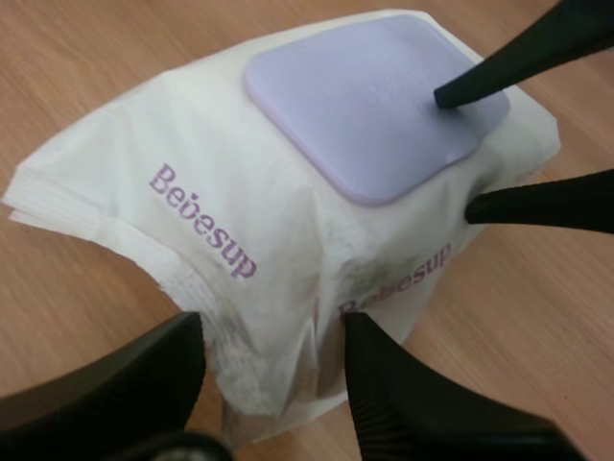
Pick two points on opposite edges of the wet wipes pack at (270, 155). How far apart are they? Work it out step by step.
Real size ≈ 13.3 cm
Edge pixels: (185, 66), (421, 312)
Size in the image = √((421 - 185)² + (312 - 66)²) = 341 px
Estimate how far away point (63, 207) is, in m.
0.117
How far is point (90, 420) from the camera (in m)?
0.072
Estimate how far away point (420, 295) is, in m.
0.156
